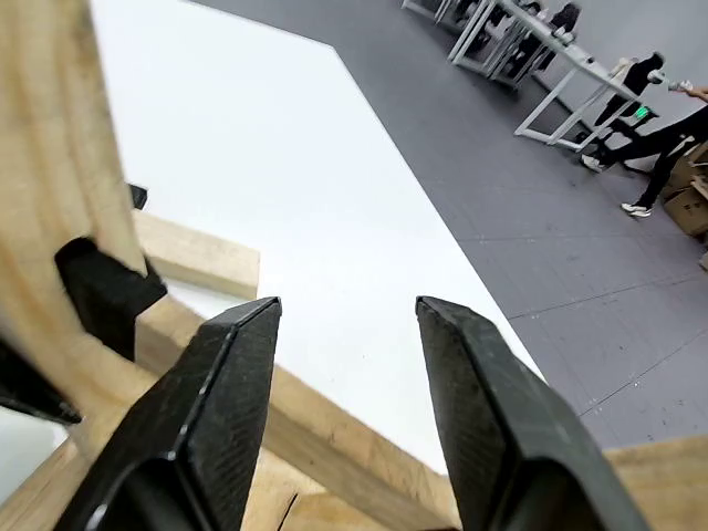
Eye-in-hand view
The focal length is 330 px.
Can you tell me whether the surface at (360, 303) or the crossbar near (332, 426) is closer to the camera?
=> the crossbar near (332, 426)
